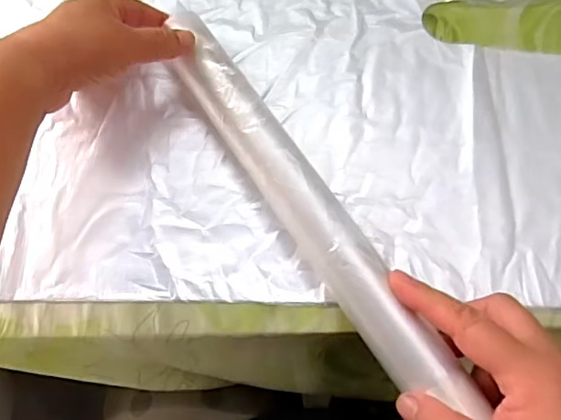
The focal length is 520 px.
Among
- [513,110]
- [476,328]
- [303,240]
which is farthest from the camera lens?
[513,110]

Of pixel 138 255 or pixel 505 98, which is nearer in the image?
pixel 138 255

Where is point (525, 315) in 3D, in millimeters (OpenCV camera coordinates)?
(139, 57, 336)

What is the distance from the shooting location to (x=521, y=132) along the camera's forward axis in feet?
1.356

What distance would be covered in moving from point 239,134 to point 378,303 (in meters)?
0.143

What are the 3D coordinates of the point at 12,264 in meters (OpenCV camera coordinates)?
(-0.197, 0.039, 0.370)

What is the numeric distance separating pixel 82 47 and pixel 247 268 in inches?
7.38

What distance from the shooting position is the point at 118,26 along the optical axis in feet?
1.075

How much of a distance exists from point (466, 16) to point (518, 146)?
0.122m

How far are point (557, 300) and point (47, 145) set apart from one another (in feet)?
1.241

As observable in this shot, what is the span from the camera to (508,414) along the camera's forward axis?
299 millimetres

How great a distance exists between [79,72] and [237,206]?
0.148m

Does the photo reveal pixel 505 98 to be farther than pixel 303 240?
Yes

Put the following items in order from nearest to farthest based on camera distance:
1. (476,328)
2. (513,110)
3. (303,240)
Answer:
1. (476,328)
2. (303,240)
3. (513,110)

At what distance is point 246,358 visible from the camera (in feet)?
1.297

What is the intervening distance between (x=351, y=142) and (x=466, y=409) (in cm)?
18.7

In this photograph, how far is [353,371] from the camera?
1.363 ft

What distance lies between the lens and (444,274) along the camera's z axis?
0.382m

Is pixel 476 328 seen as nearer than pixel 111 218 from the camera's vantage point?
Yes

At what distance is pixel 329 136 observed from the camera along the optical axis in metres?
0.410

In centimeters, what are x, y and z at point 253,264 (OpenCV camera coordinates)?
(-2.2, 3.6, 38.0)

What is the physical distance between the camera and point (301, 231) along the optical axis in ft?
1.170

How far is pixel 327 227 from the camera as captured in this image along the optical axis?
13.63 inches
